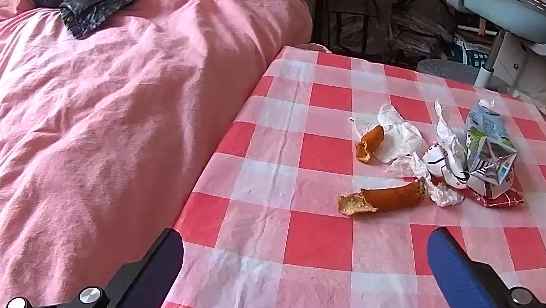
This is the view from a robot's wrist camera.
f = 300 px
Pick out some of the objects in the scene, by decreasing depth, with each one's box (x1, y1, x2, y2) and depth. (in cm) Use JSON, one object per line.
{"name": "crumpled snack wrapper", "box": [350, 104, 463, 207], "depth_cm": 30.8}
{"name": "crumpled snack wrapper", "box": [466, 101, 517, 186], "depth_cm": 26.7}

